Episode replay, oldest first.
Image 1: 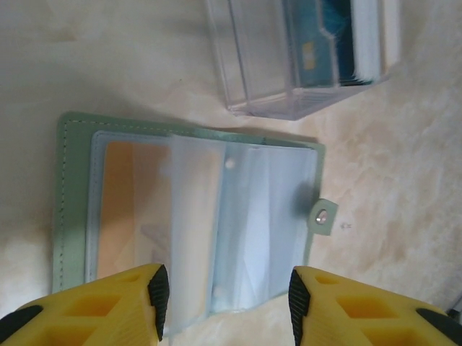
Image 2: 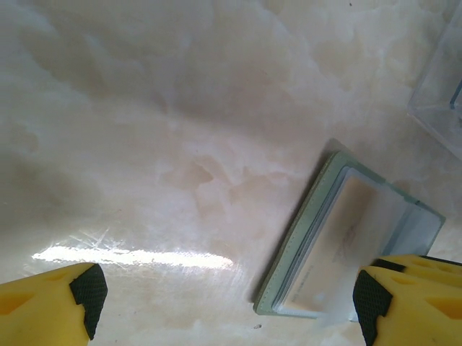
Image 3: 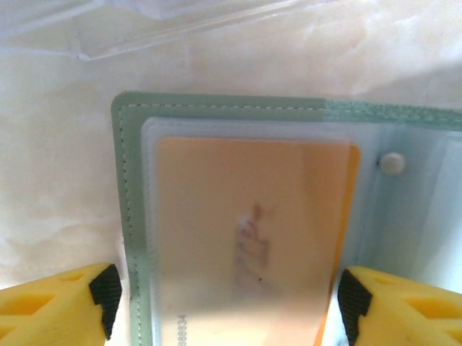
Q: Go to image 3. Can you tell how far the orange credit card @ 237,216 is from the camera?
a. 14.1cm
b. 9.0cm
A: b. 9.0cm
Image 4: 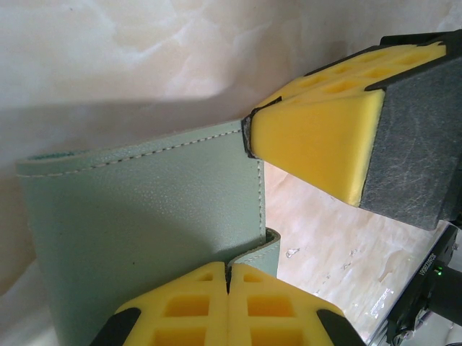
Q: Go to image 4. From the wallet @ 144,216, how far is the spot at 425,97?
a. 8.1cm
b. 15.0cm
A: a. 8.1cm
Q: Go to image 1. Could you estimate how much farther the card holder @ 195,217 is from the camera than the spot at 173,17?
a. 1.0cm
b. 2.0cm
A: b. 2.0cm
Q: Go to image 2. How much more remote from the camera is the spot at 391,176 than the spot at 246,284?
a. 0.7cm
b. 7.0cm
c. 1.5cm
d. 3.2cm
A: d. 3.2cm
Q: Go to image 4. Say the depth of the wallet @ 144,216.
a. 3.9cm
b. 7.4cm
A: b. 7.4cm
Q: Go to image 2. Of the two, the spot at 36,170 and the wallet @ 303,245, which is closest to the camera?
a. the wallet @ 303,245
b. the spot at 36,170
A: b. the spot at 36,170
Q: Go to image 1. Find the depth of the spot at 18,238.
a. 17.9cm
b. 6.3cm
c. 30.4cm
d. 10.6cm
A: d. 10.6cm
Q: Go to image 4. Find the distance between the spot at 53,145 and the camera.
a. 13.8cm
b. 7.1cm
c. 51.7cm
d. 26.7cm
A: b. 7.1cm
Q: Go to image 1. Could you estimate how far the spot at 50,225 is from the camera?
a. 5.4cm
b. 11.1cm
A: b. 11.1cm
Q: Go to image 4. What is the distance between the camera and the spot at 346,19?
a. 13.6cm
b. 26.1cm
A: a. 13.6cm
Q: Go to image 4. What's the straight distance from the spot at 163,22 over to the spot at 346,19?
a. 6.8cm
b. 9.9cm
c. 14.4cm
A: b. 9.9cm
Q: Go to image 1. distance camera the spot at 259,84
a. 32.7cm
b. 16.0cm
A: b. 16.0cm
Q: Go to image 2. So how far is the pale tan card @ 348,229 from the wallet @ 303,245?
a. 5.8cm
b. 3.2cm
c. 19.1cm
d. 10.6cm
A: b. 3.2cm
